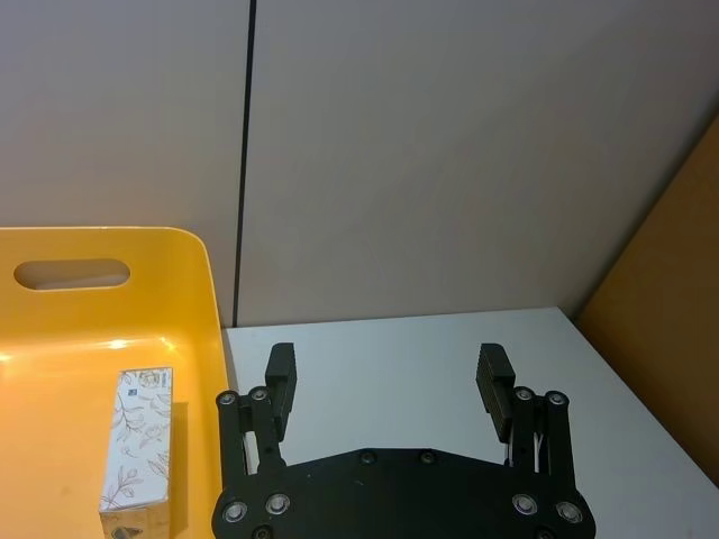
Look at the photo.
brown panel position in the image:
(675, 291)
